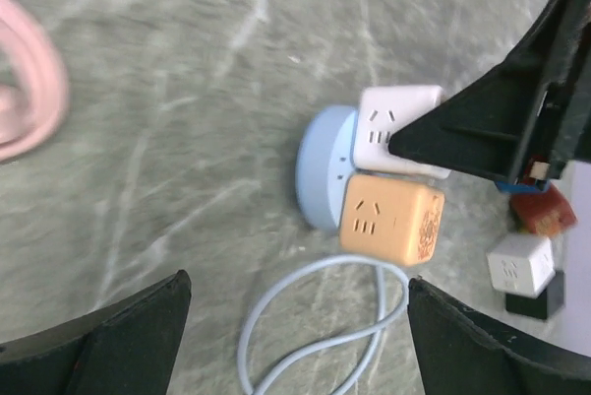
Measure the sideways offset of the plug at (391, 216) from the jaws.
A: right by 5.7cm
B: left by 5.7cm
A

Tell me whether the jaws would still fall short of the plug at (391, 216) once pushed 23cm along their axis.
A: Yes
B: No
B

